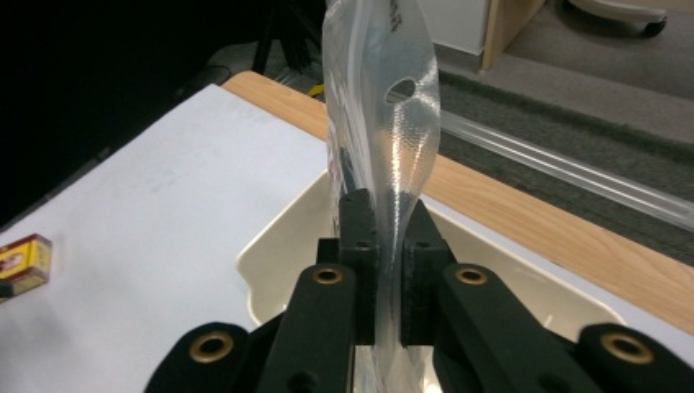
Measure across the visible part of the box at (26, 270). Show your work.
Physical span ≈ 6.2 cm
Endpoints: (26, 236), (26, 290)
Span in the image = 290 − 236 = 54 px
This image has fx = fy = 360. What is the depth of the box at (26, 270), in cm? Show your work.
Distance from the camera = focal length × physical span / span in the image = 360 × 6.2 / 54 = 41.3 cm
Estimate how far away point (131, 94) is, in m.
1.368
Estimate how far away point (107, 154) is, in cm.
143.2
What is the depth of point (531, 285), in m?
0.230
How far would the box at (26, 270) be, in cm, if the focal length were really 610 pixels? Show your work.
Distance from the camera = focal length × physical span / span in the image = 610 × 6.2 / 54 = 70.0 cm
